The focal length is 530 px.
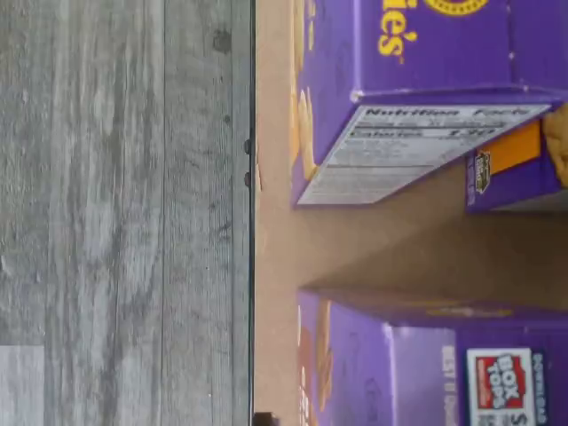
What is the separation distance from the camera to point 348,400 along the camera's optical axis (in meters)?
0.140

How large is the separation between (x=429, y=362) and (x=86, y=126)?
329 millimetres

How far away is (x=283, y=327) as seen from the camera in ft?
0.988

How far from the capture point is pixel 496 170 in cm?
27.0

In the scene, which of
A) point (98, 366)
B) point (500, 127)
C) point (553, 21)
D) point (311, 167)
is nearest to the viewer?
point (553, 21)

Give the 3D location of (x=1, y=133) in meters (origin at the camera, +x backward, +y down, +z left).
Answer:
(-0.365, -0.060, 0.197)

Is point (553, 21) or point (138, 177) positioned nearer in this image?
point (553, 21)

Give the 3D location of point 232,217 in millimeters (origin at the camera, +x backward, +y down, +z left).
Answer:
(-372, -3, 42)

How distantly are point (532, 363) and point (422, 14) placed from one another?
7.1 cm

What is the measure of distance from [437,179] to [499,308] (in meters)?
0.189

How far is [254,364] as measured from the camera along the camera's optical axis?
30.0 cm

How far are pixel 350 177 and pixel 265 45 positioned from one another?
0.148 m

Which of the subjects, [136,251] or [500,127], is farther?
[136,251]

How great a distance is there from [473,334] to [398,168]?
0.091 m

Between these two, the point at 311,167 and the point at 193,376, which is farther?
the point at 193,376

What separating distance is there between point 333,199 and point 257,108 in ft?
0.262

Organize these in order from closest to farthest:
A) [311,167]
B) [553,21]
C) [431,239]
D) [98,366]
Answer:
1. [553,21]
2. [311,167]
3. [431,239]
4. [98,366]

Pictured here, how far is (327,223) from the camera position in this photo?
30.7 centimetres

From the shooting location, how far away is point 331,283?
0.999ft

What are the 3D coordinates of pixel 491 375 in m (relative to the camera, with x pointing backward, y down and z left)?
(-0.102, 0.029, -0.038)

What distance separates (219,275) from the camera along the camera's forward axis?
0.368 metres

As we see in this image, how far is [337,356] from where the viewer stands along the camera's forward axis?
6.14 inches

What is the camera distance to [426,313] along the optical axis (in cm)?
12.4
